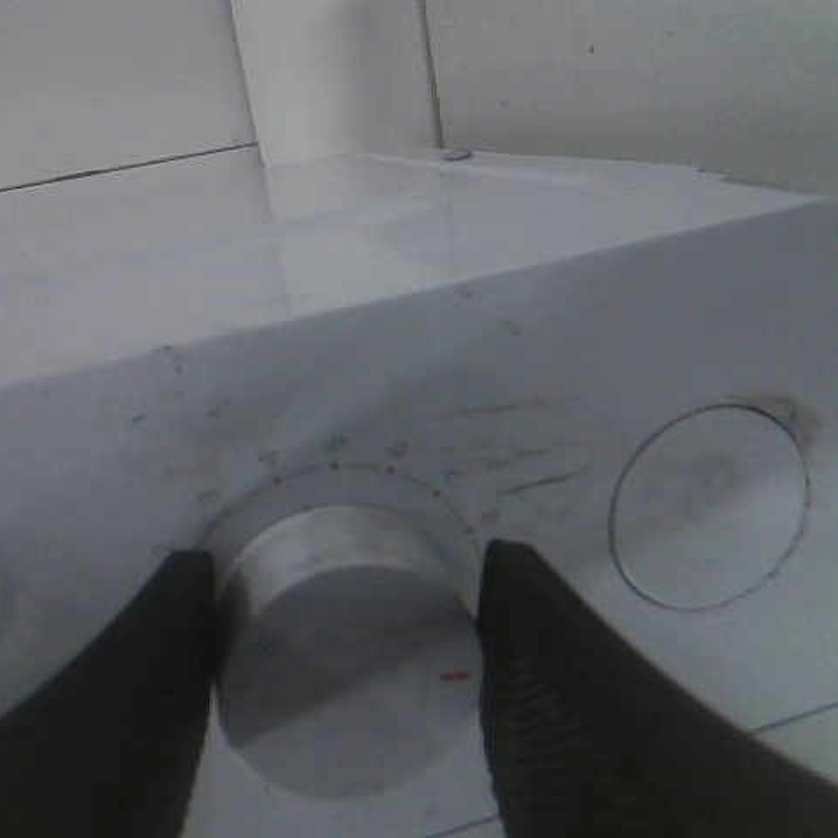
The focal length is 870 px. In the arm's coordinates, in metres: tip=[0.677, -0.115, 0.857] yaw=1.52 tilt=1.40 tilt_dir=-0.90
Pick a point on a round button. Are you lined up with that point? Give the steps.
Round button: at (709, 507)
Spot straight below the gripper: (344, 611)
Gap right in the image ≈ -0.005 m, ignoring height (the point only appears right of the landing spot because of the viewpoint)
Gap up in the image ≈ -0.011 m, ignoring height (the point only appears above the landing spot because of the viewpoint)
Image right, in the arm's axes = (cos(yaw), sin(yaw)) = (cos(1.52), sin(1.52)) = (0.051, 0.999)
Image up, in the arm's axes = (-sin(yaw), cos(yaw)) = (-0.999, 0.051)
Move = gap right × image right + gap up × image up = -0.005 × (0.051, 0.999) + (-0.011) × (-0.999, 0.051) = (0.011, -0.006) m
New position = tip + move = (0.677, -0.115) + (0.011, -0.006) = (0.688, -0.121) m
Distance to move = √(0.011² + (-0.006)²) = 0.013 m
Lined up (within 0.02 m)? 0.013 < 0.02, so yes
